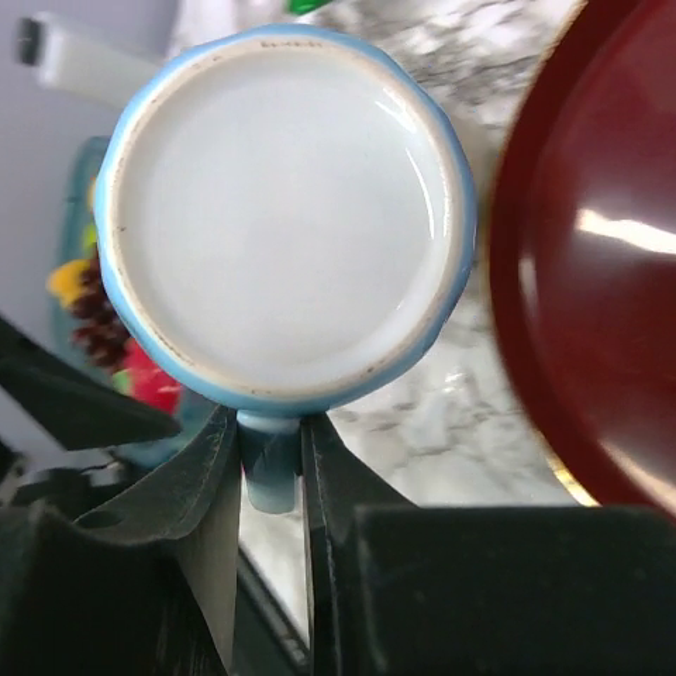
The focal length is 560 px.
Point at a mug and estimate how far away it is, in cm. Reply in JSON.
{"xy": [288, 204], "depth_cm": 10.7}
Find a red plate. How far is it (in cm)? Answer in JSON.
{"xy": [617, 221], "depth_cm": 25.5}
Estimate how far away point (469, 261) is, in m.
0.110
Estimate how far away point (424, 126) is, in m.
0.106
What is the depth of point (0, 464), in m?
0.272
